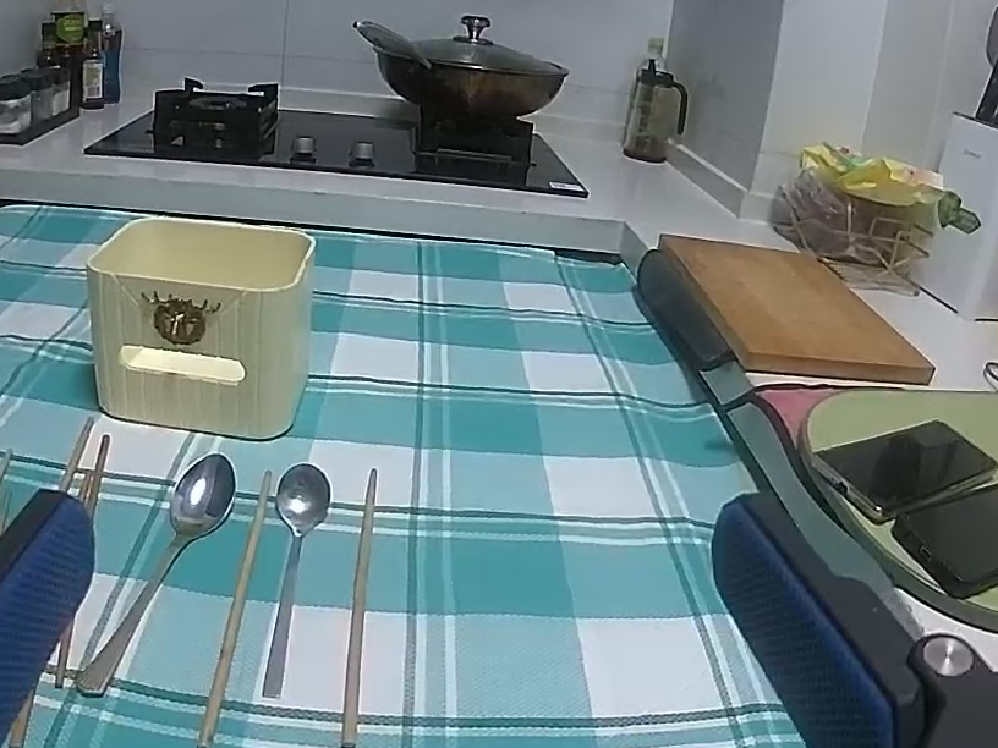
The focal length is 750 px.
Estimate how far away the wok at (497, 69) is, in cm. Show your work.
Actual span ≈ 29.8 cm
Edge pixels: (377, 56), (565, 77)
Apparent span = √((565 − 377)² + (77 − 56)²) = 189 px
Depth = focal length × actual span / apparent span = 750 × 29.8 / 189 = 118.3 cm
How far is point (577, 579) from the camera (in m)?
0.436
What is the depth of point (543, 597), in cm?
42.0
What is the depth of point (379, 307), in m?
0.787
